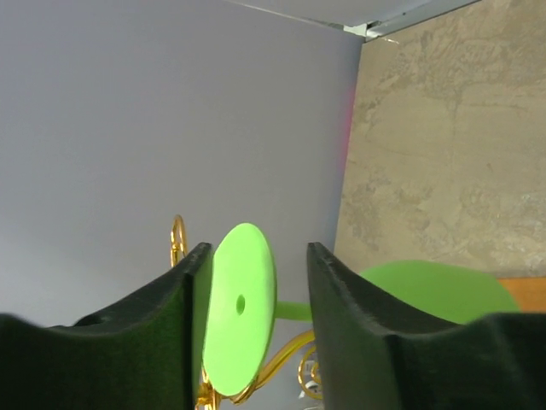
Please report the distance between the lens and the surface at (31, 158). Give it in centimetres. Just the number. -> 52.1
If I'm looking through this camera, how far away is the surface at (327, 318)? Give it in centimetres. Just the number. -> 10.5
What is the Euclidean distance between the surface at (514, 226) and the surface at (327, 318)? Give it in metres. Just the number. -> 0.363
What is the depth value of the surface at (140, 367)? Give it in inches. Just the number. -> 2.4
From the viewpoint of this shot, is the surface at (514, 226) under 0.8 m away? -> yes
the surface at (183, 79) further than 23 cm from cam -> yes
